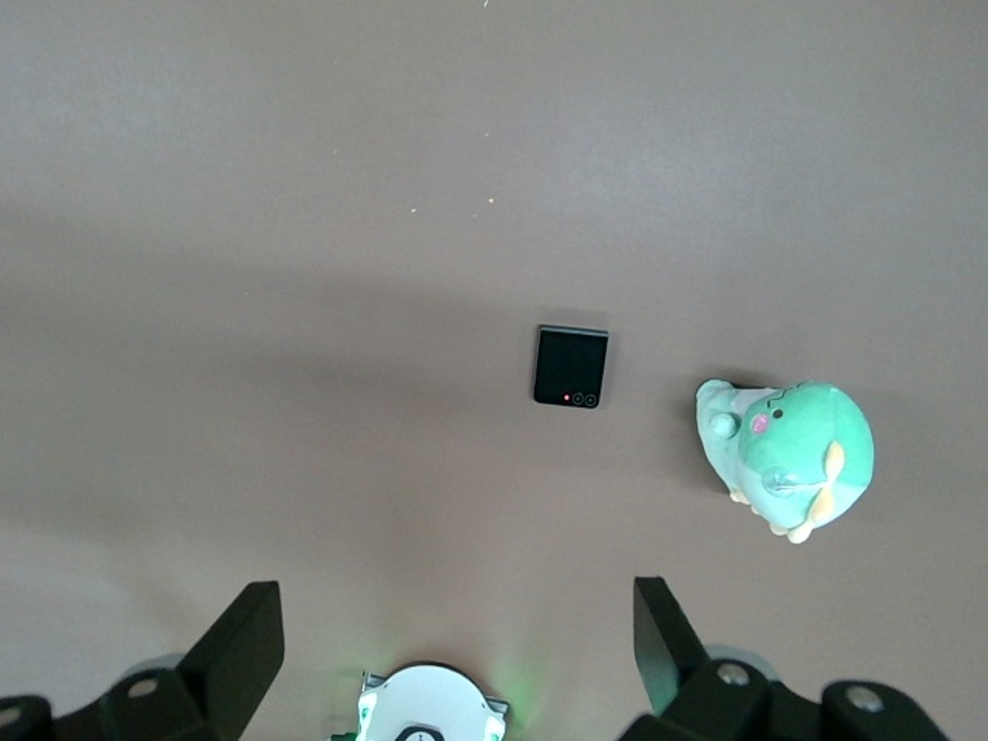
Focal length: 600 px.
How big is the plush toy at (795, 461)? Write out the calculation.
Actual size ~ 15.2 cm
Endpoints: (708, 460), (874, 463)
Size in pixels = sqrt((874 - 708)**2 + (463 - 460)**2) = 166 px
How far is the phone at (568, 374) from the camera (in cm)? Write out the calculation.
Actual size ~ 8.3 cm
Endpoints: (566, 405), (573, 328)
Size in pixels = sqrt((573 - 566)**2 + (405 - 328)**2) = 77 px
Depth = focal length * actual size / size in pixels = 600 * 8.3 / 77 = 64.7 cm
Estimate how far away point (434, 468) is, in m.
0.68
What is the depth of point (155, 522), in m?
0.73
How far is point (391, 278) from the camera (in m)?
0.63
